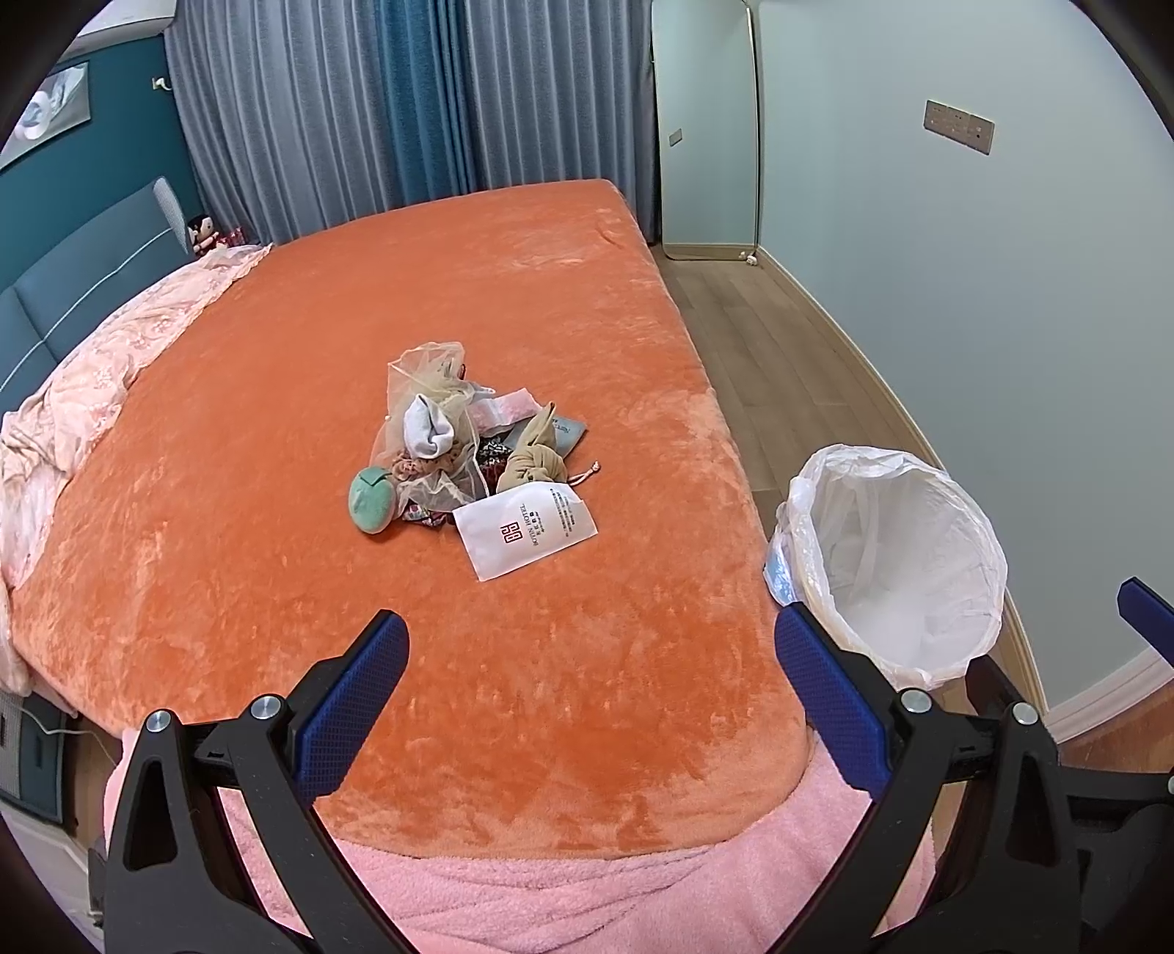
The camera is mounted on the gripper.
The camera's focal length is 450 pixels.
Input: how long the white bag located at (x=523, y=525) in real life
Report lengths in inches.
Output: ~4.2 inches
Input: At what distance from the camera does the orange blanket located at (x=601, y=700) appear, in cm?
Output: ~30.2 centimetres
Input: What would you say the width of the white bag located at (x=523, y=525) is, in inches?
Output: ~2.6 inches
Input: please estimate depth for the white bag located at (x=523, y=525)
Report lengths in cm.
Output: ~37.7 centimetres
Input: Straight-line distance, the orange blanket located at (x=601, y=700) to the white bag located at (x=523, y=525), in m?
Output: ~0.157 metres
